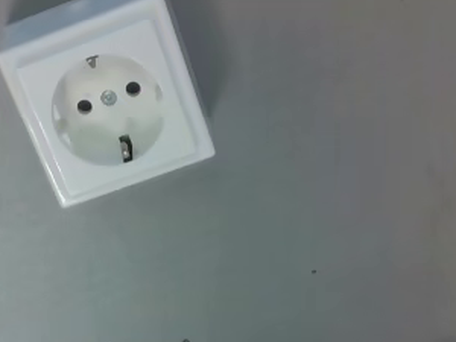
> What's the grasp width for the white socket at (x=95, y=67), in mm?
59 millimeters
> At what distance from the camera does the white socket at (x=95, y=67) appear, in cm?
31.9 centimeters
